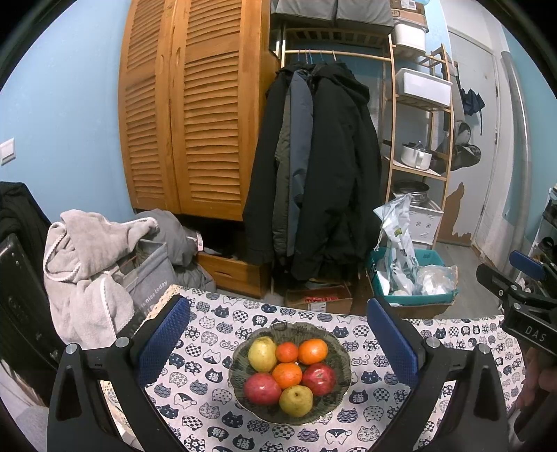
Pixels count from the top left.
Operator: Determine whether the yellow-green pear at [262, 353] is positioned at a distance of less than 0.7 m from the camera. (Y/N)
If it isn't there, say "None".
Robot: Y.
Operator: Where in the image do you see a small orange tangerine, and how far from the camera (in meters)? If it isn't there, say "None".
Robot: [287, 351], 0.368 m
Operator: Please report the distance between the lens and point [303, 329].
Robot: 0.483 m.
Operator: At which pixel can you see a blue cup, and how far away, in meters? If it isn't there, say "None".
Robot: None
Operator: What's the length of the vector from point [416, 95] to the larger orange tangerine at [312, 350]? If it isn't there, say "None".
Robot: 0.911 m.
